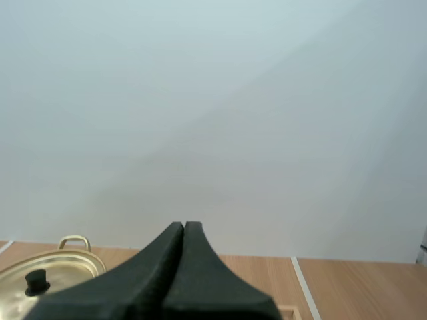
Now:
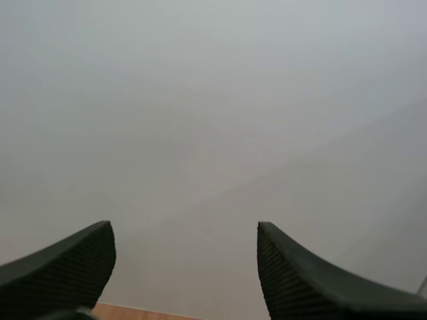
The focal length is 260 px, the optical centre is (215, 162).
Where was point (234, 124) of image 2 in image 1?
[235, 19]
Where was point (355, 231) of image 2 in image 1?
[363, 126]
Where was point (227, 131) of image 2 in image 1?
[229, 27]
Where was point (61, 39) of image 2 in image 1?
out of view
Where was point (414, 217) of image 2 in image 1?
[417, 104]
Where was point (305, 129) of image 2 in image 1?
[301, 17]
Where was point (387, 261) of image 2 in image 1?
[399, 159]
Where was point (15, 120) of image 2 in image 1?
[31, 39]
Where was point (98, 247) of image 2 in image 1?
on the gripper
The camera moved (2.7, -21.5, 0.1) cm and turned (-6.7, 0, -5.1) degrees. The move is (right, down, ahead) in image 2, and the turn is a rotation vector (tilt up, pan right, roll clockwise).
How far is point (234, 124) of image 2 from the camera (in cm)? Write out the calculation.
Match in image 1: (235, 19)
Lens distortion: small
With the camera's turn undone = (235, 19) rotated by (6.7, 0, 5.1) degrees = (252, -21)
Shift in y = -21 − 124 = -145 px
Pixels from centre = -21 − 162 = -183 px
Depth = (focal length × move down − pixels from centre × move ahead) / shift = (260 × (-21.5) − (-183) × 0.1) / (-145) = (-5590 − (-18.3)) / (-145) = -5571.7 / (-145) = 38.4 cm
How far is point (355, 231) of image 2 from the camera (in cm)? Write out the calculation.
Match in image 1: (363, 126)
Lens distortion: small
With the camera's turn undone = (363, 126) rotated by (6.7, 0, 5.1) degrees = (370, 108)
Shift in y = 108 − 231 = -123 px
Pixels from centre = 108 − 162 = -54 px
Depth = (focal length × move down − pixels from centre × move ahead) / shift = (260 × (-21.5) − (-54) × 0.1) / (-123) = (-5590 − (-5.4)) / (-123) = -5584.6 / (-123) = 45.4 cm
